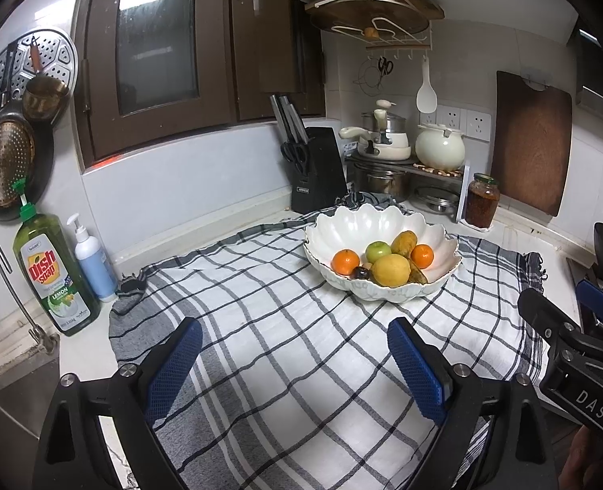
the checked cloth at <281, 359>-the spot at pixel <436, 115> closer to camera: checked cloth at <281, 359>
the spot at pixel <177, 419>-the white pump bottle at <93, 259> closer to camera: spot at pixel <177, 419>
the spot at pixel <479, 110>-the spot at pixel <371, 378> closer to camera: spot at pixel <371, 378>
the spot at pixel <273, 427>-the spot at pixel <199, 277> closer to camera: spot at pixel <273, 427>
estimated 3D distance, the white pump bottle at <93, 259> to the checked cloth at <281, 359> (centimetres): 38.1
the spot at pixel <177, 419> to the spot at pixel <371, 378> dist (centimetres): 23.9
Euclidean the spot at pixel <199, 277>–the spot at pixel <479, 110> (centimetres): 90.9
